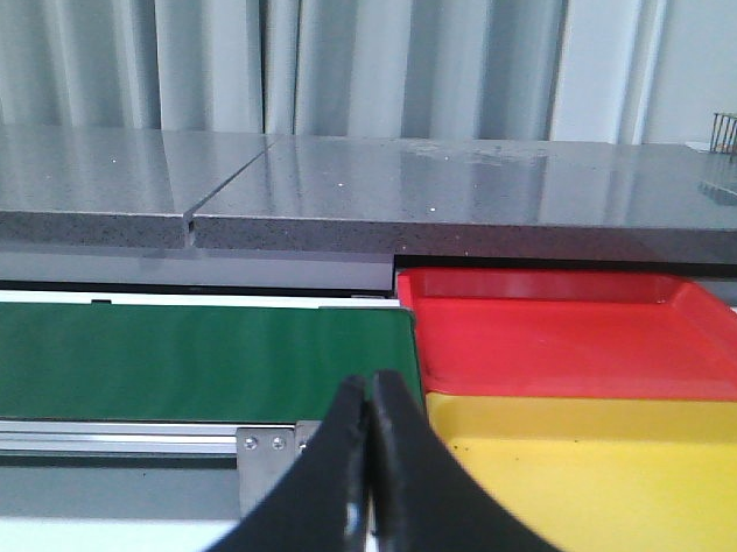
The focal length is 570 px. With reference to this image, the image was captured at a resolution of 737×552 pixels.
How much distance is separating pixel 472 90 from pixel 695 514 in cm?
99.4

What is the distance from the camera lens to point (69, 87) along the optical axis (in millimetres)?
1233

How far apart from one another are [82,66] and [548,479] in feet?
4.110

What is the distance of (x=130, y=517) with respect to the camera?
353mm

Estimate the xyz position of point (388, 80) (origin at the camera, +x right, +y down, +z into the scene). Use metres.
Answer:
(0.044, -0.418, 1.222)

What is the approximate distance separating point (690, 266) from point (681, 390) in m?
0.264

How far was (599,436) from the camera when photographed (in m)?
0.424

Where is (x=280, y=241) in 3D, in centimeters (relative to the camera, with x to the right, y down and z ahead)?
(-9.6, -3.8, 62.4)

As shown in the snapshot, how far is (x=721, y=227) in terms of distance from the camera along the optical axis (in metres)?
0.612

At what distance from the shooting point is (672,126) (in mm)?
1174

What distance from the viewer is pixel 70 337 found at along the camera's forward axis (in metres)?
0.415

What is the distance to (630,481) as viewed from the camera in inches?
15.24

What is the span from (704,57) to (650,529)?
1087 millimetres

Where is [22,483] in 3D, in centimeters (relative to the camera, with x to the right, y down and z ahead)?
(-22.3, 13.4, 37.5)

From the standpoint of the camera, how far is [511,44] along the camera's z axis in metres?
1.187

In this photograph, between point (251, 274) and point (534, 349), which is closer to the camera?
point (534, 349)

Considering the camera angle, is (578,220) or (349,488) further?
(578,220)

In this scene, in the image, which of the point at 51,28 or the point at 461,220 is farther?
the point at 51,28

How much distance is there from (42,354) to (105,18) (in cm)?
106.2

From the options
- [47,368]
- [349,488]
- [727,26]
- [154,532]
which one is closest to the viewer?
[349,488]

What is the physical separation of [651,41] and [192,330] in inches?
42.34

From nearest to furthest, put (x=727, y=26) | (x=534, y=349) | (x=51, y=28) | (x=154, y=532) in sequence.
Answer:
1. (x=154, y=532)
2. (x=534, y=349)
3. (x=727, y=26)
4. (x=51, y=28)

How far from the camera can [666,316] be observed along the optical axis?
2.035ft
